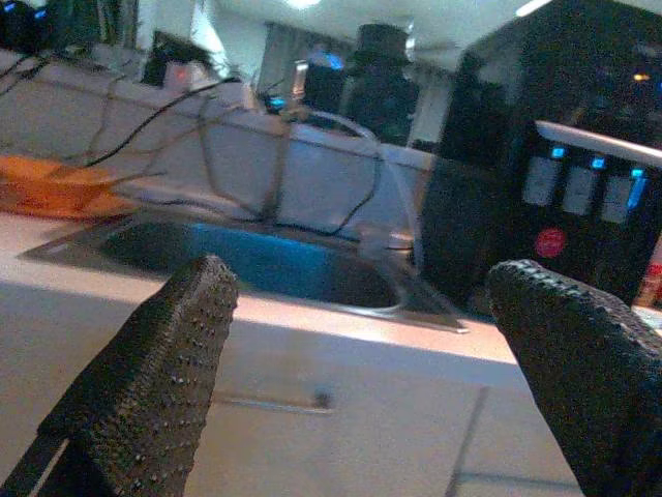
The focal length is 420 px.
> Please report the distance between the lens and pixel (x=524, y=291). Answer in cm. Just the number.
9.0
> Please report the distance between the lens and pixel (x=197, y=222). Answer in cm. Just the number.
81.5
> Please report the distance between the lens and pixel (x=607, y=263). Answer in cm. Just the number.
63.4
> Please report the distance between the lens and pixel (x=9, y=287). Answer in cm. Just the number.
40.1
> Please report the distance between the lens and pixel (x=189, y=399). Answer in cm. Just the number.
7.4
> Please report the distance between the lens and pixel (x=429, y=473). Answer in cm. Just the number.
50.6
